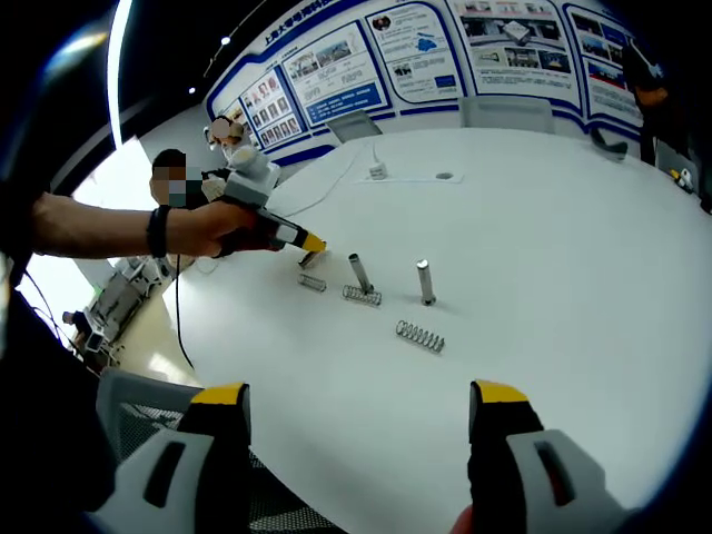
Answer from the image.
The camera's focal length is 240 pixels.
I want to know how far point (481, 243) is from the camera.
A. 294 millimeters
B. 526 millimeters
A
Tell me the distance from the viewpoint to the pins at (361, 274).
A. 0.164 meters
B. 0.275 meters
B
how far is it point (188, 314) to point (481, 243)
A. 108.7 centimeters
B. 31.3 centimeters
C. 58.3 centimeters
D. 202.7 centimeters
C
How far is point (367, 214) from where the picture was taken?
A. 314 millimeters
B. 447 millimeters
B
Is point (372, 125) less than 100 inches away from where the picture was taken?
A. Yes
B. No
A
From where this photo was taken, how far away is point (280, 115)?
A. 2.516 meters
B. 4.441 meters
A
